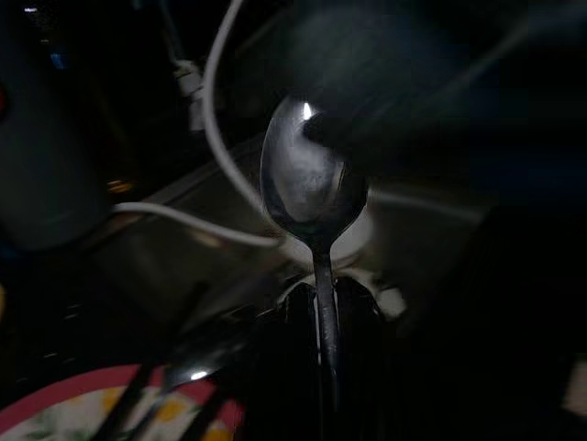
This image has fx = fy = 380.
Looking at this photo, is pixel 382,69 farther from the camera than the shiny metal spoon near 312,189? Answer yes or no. no
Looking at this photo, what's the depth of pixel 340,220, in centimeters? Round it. 13 cm
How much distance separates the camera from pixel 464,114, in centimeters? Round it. 9 cm
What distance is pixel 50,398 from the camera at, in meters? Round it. 0.21 m
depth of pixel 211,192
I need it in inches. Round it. 21 in
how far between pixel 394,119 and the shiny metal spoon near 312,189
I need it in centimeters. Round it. 4 cm
